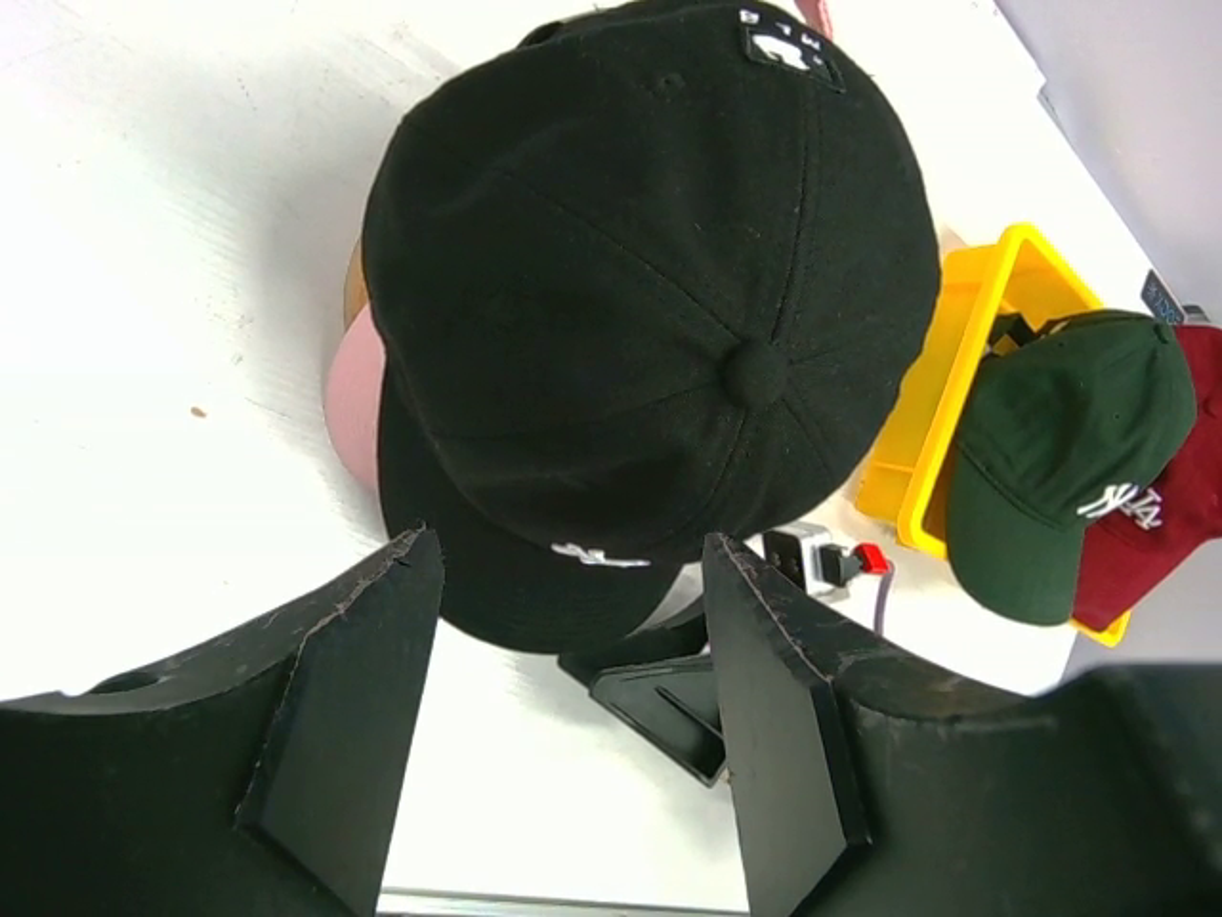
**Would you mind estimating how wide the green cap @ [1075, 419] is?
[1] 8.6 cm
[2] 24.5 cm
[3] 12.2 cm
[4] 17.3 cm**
[3] 12.2 cm

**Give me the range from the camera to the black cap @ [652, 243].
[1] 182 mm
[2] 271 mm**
[1] 182 mm

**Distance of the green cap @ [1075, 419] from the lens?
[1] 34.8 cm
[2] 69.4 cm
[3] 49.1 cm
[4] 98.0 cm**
[3] 49.1 cm

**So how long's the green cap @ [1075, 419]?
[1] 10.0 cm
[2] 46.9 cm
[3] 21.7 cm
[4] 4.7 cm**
[3] 21.7 cm

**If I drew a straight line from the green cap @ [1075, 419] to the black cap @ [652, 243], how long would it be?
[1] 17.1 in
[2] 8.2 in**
[1] 17.1 in

